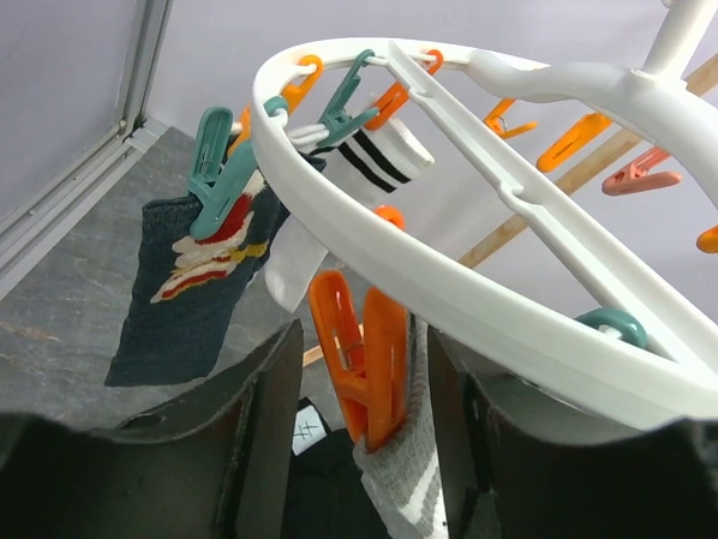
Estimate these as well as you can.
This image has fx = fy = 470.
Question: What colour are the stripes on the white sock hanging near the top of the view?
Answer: Black

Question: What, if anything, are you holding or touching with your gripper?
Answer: An orange clothes peg with a grey and white sock clipped in it seems to be between my gripper's fingers.

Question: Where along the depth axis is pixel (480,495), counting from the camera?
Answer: 0.080 meters, roughly.

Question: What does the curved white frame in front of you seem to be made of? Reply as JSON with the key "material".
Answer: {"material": "plastic"}

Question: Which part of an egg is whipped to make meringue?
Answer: The egg white

